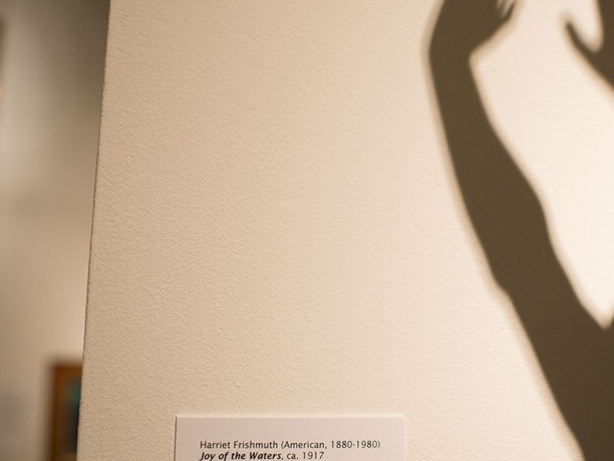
the white label card seen at column 289, row 454 z-depth: 66 cm
point column 573, row 405 distance to camera: 70 cm
range to point column 566, row 0: 76 cm
point column 538, row 296 distance from lens: 71 cm
direct distance point column 395, row 316–the white label card seen at column 289, row 454: 11 cm
point column 395, row 316 depth from viewpoint: 69 cm
